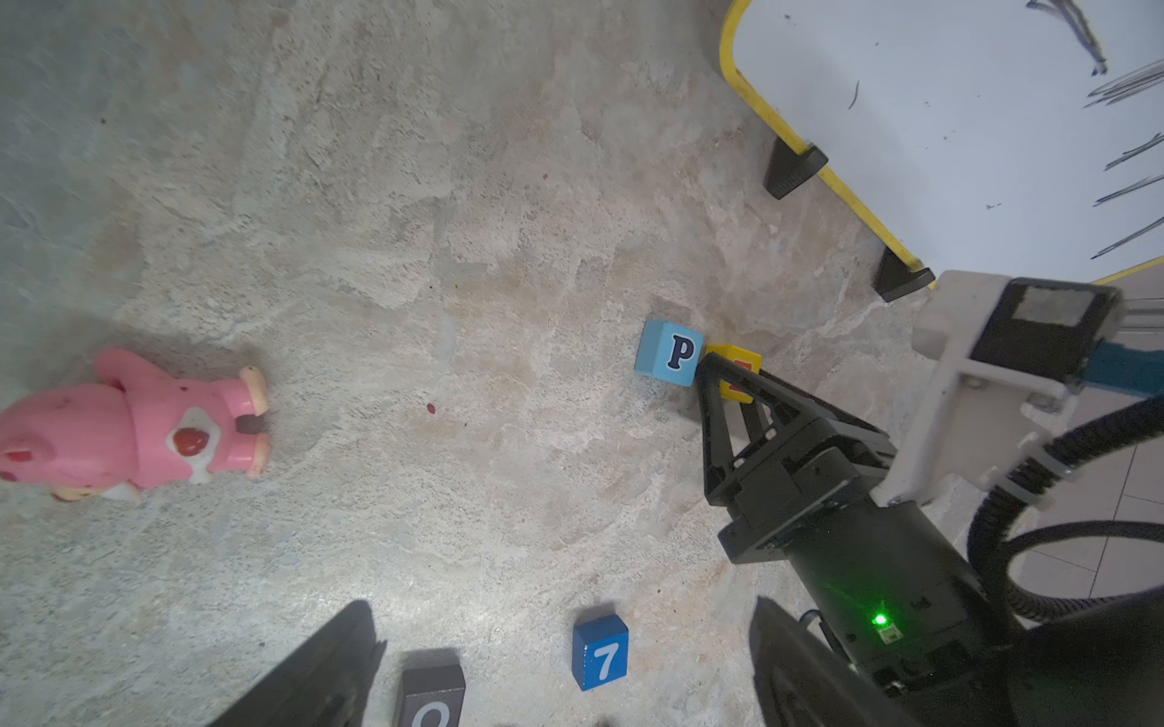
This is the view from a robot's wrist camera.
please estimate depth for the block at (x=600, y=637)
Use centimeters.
22.8
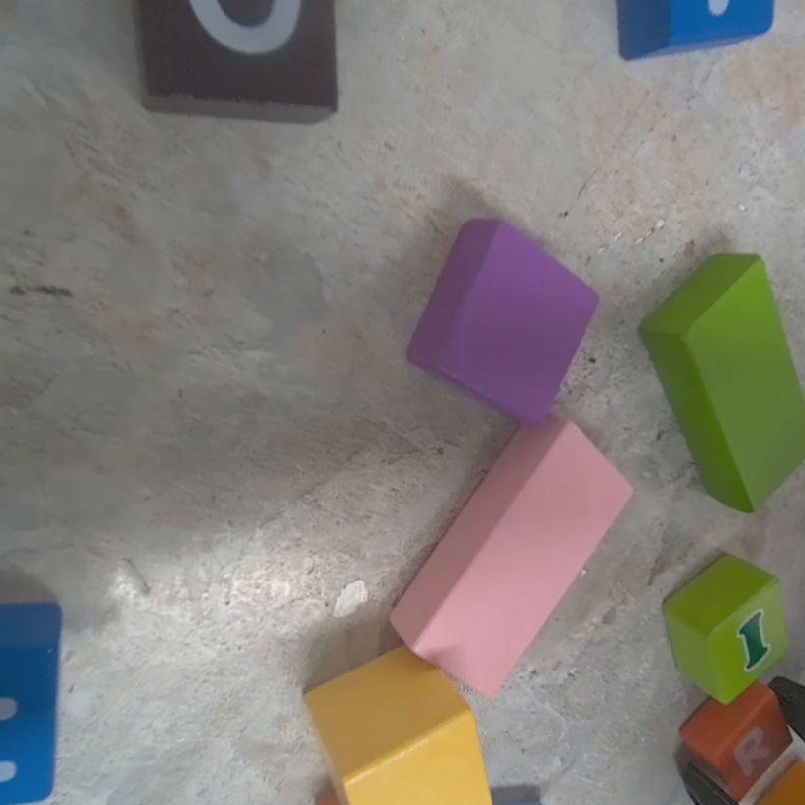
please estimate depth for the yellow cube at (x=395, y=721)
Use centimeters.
13.7
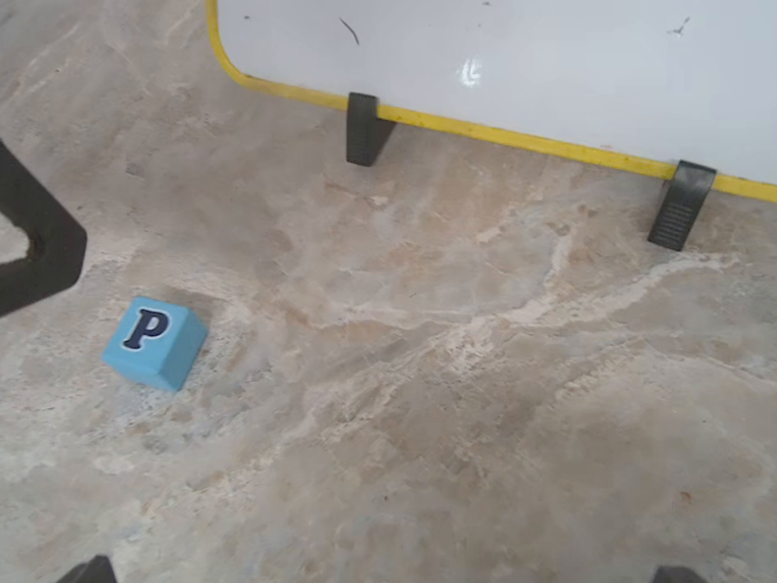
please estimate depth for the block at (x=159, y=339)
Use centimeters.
22.5
